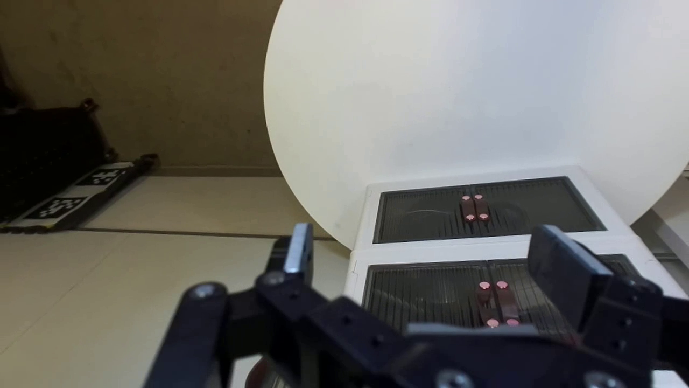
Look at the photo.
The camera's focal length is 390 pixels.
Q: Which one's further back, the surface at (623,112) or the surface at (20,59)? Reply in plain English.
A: Of the surface at (623,112) and the surface at (20,59), the more distant from the viewpoint is the surface at (20,59).
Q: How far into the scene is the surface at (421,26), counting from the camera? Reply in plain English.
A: The surface at (421,26) appears at a camera distance of 791 mm.
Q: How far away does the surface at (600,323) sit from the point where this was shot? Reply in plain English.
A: From where the picture was taken, the surface at (600,323) is about 93 mm away.
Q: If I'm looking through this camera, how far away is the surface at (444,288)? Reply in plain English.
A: Along the camera's viewing axis, the surface at (444,288) is 637 mm out.
